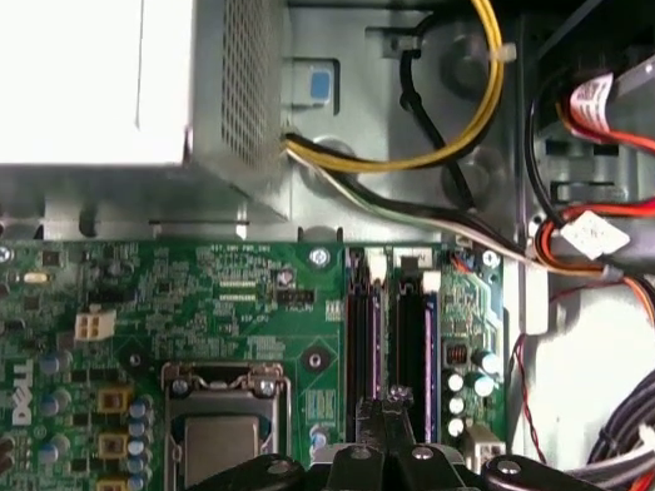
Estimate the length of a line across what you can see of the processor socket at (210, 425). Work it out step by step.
Real size ~ 5.0 cm
Edge pixels: (167, 428), (290, 422)
Size in the image = sqrt((290 - 167)**2 + (428 - 422)**2) = 123 px
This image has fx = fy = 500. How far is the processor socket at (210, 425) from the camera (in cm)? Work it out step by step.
Depth = focal length * real size / size in the image = 500 * 5.0 / 123 = 20.3 cm
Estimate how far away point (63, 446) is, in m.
0.203
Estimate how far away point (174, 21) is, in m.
0.071
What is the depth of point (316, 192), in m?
0.224
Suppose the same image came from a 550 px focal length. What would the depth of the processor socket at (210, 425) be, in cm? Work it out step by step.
Depth = focal length * real size / size in the image = 550 * 5.0 / 123 = 22.4 cm
